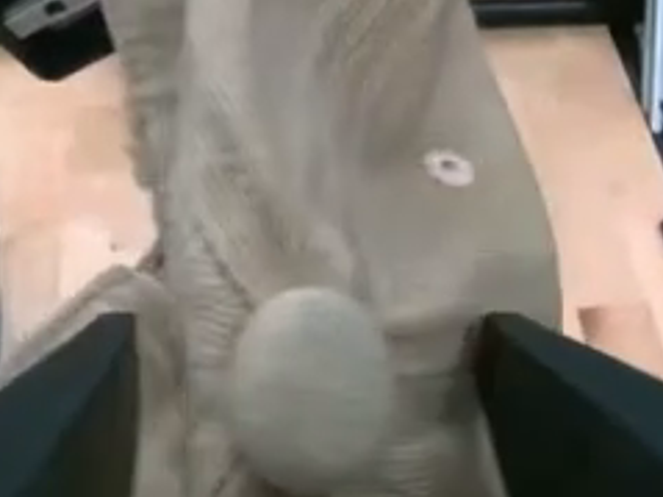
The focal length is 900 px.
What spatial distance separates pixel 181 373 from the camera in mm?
109

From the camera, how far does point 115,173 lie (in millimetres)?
624

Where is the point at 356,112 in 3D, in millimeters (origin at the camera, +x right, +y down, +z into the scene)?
(3, -18, 121)

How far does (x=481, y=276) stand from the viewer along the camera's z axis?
12.2 cm

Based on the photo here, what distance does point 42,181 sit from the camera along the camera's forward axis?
2.013 ft

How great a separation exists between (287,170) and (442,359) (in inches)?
1.21

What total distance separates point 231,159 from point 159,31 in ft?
0.103

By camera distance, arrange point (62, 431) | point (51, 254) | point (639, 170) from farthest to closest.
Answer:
1. point (639, 170)
2. point (51, 254)
3. point (62, 431)

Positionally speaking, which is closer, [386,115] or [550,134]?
[386,115]

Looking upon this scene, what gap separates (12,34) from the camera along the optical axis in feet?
0.846

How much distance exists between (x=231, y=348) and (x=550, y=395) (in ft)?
0.117

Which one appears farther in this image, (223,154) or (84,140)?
(84,140)

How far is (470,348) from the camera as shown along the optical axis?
0.117 m

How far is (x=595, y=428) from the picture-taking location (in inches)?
3.28

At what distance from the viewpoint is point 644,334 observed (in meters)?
0.594

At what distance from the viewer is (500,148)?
13.1cm

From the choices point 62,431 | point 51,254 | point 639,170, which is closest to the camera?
point 62,431

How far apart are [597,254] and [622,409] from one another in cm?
56.3

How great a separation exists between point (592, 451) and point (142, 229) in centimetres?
54.0

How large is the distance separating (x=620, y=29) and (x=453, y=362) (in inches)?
26.85

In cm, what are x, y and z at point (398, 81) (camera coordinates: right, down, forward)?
(0.9, -2.3, 12.5)

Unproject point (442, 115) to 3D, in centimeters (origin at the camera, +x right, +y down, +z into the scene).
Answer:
(1.5, -1.9, 12.9)

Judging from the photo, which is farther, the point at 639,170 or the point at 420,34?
the point at 639,170
